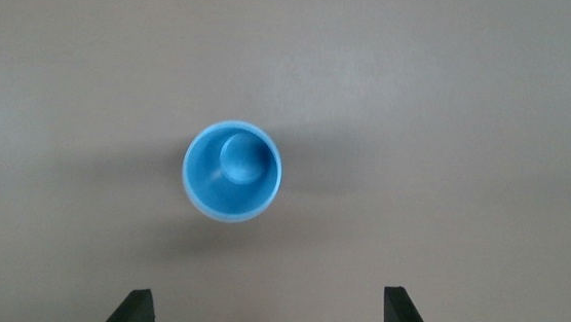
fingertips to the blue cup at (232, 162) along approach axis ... 0.277 metres
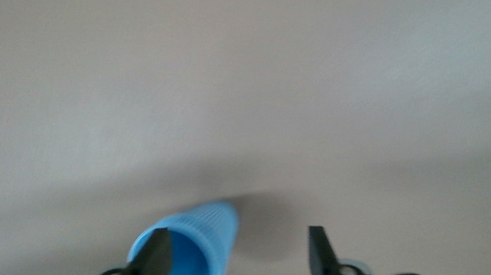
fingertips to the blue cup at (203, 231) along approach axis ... 0.084 metres
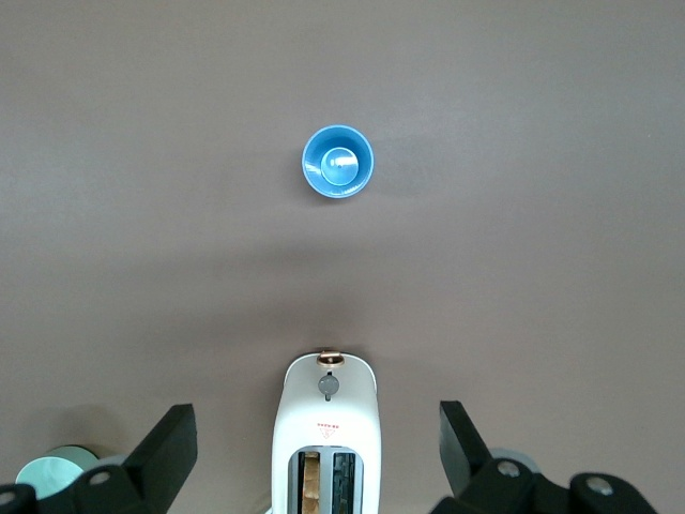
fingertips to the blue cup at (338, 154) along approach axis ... 0.422 metres
